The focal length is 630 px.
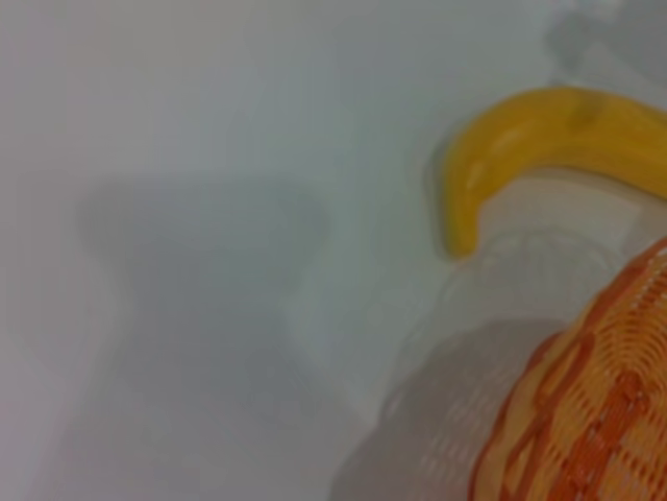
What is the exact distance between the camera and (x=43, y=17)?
1.147ft

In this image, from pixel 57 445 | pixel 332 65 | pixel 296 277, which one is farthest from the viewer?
pixel 332 65

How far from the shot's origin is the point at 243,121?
1.124 feet

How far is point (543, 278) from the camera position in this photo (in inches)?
13.05

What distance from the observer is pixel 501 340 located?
31.1 cm

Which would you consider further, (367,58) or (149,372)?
(367,58)

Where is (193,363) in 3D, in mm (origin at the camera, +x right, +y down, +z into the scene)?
(-58, 48, 279)

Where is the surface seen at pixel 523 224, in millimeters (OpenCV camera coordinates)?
(106, -15, 344)

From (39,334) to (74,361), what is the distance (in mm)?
20

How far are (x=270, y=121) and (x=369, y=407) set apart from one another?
161 millimetres

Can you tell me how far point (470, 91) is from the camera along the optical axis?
0.383m

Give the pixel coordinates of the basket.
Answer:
(594, 408)

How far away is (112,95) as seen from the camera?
0.335m

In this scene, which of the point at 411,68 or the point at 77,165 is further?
the point at 411,68

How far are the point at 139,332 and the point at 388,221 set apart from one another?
0.135 metres

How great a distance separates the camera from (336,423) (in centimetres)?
27.8

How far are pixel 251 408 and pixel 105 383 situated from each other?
6.2cm

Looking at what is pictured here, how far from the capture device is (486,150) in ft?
1.050
